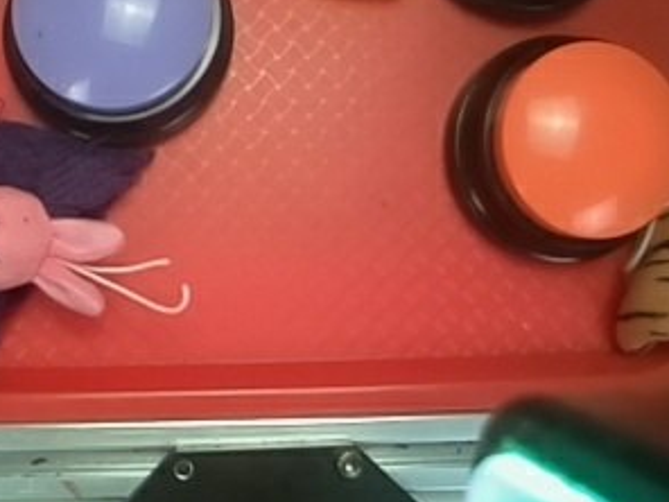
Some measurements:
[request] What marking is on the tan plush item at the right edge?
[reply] Dark stripes
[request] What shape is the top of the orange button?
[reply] Round and domed
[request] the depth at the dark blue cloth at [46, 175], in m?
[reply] about 0.27 meters
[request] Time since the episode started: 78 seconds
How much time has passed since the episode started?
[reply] 78 seconds
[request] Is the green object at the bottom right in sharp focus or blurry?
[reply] Blurry
